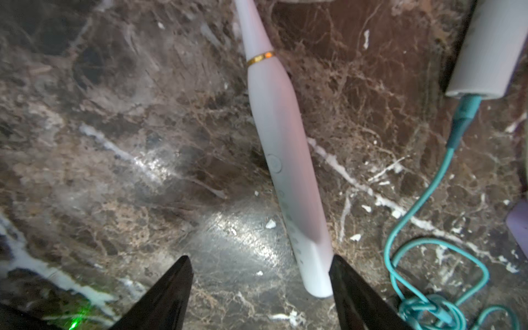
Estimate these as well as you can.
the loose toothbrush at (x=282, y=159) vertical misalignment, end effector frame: 4.6 centimeters up
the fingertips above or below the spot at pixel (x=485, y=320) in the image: above
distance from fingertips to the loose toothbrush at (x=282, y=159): 5.2 centimeters
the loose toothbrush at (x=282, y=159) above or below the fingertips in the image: above
